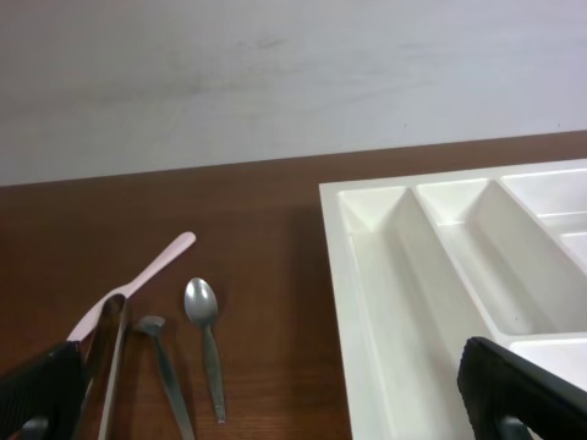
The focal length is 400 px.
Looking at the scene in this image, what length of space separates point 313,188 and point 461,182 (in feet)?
0.60

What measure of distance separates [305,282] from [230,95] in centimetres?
32.6

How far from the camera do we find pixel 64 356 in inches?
3.33

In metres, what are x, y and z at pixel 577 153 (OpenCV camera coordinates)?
(0.369, -0.087, 0.529)

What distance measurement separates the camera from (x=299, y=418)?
10.11 inches

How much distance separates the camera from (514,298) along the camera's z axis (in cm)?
32.9

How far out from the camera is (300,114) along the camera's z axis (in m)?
0.58

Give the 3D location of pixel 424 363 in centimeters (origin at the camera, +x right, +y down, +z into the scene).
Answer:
(9.4, 10.3, 28.7)

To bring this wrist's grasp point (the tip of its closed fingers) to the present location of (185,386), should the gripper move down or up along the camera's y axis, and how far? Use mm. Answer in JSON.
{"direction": "down", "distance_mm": 88}

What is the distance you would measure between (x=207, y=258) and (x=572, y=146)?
50.5 centimetres

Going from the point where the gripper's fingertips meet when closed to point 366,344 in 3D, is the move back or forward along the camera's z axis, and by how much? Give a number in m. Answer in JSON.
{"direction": "forward", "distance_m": 0.144}

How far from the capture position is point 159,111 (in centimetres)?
58.1

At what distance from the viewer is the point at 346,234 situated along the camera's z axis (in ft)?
1.14

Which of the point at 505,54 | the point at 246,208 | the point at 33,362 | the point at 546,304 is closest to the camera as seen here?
the point at 33,362

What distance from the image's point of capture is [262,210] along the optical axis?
1.605 feet

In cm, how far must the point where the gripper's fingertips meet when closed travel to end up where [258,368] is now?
21.3

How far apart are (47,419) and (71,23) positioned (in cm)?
59.3

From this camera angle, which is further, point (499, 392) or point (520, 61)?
point (520, 61)

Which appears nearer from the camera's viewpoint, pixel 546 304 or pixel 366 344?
pixel 366 344

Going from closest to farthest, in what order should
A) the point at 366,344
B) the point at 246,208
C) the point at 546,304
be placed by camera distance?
the point at 366,344 < the point at 546,304 < the point at 246,208

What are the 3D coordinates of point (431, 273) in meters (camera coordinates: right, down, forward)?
(0.117, 0.046, 0.345)

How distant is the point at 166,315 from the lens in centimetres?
34.8

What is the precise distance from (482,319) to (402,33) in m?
0.41

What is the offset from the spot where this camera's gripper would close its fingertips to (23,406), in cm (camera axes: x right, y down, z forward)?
(-4.5, 0.1, -2.4)

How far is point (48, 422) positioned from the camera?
8.0 centimetres

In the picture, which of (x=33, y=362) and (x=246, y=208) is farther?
(x=246, y=208)

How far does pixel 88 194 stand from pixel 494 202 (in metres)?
0.54
